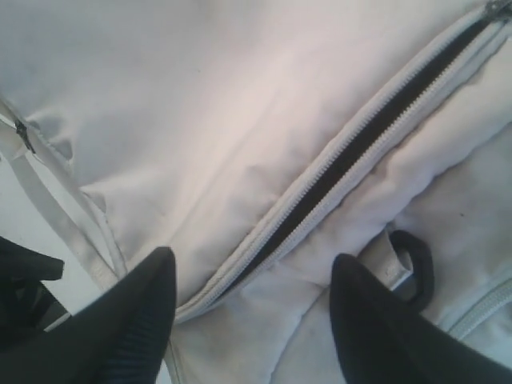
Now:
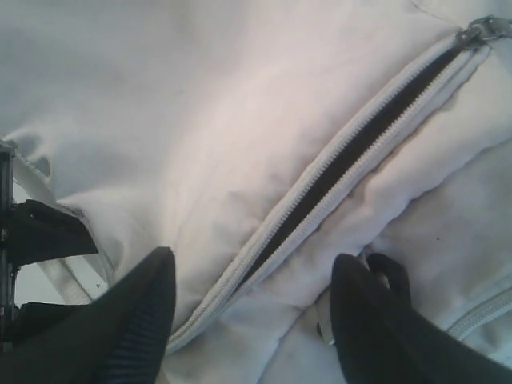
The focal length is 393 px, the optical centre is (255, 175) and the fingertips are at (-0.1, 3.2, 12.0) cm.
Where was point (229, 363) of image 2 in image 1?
[250, 337]
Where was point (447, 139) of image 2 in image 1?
[474, 113]
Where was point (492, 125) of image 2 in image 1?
out of view
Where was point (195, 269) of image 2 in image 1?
[210, 241]
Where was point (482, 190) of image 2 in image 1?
[508, 165]
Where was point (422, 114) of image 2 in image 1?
[448, 88]
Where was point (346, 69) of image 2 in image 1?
[371, 42]
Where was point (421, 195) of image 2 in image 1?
[445, 170]
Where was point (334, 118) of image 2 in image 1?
[360, 91]
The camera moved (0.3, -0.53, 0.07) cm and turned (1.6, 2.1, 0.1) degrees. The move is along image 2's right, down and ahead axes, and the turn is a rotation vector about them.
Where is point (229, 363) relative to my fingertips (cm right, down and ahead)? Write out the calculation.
Same point in image 1: (250, 337)
Lens distortion: small, but the parallax is too slight for a reliable depth
Depth ≈ 18.4 cm
Right of the camera = (x − centre x) × depth / focal length = (229 − 255) × 18.4 / 393 = -1.2 cm
Down from the camera = (y − centre y) × depth / focal length = (363 − 175) × 18.4 / 393 = 8.8 cm
Offset = (right, down, depth) − fingertips = (-1.2, 8.8, 18.4) − (-0.1, 3.2, 12.0) = (-1.1, 5.6, 6.4) cm
Is that point where the fingertips would close? no
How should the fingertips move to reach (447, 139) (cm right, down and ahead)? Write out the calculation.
Same point in image 1: (474, 113)
Lens distortion: small
Without the rotation = (474, 113) rotated by (-1.6, -2.1, -0.1) degrees = (455, 125)
Disparity in y = 125 − 139 = -14 px
Pixels from centre = 125 − 175 = -50 px
Depth = (focal length × move down − pixels from centre × move ahead) / disparity = (393 × (-0.53) − (-50) × 0.07) / (-14) = (-208.29 − (-3.5)) / (-14) = -204.79 / (-14) = 14.6 cm
Right of the camera = (x − centre x) × depth / focal length = (447 − 255) × 14.6 / 393 = 7.1 cm
Down from the camera = (y − centre y) × depth / focal length = (139 − 175) × 14.6 / 393 = -1.3 cm
Offset = (right, down, depth) − fingertips = (7.1, -1.3, 14.6) − (-0.1, 3.2, 12.0) = (7.2, -4.5, 2.6) cm
Is that point where the fingertips would close? no
